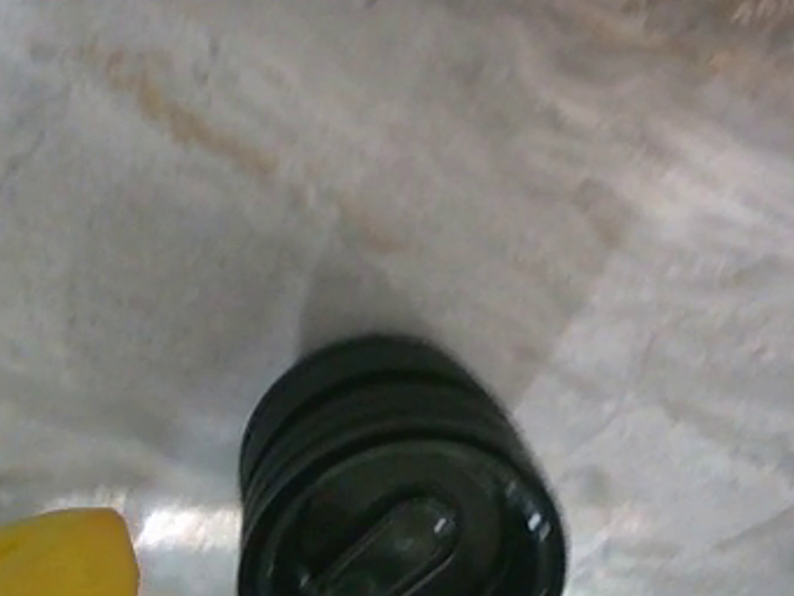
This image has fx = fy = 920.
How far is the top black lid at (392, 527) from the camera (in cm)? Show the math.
Actual size ~ 8.7 cm
Edge pixels: (246, 527), (561, 527)
Size in the image = 561 - 246 = 315 px
Distance = focal length * actual size / size in the image = 920 * 8.7 / 315 = 25.4 cm
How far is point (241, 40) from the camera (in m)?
0.309
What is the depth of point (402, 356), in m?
0.298
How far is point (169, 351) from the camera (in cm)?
30.7
